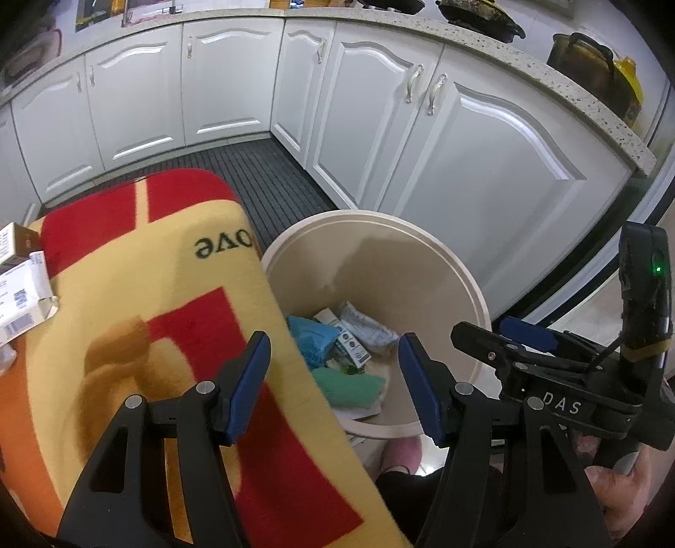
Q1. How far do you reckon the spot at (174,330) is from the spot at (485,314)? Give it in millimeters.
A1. 306 mm.

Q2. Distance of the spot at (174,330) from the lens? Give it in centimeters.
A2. 12.7 cm.

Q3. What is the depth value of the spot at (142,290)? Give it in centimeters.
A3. 13.4 cm.

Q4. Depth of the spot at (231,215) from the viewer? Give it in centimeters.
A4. 19.0 cm.

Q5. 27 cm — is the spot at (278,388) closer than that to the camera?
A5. Yes.

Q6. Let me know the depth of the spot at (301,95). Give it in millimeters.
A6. 876 mm.

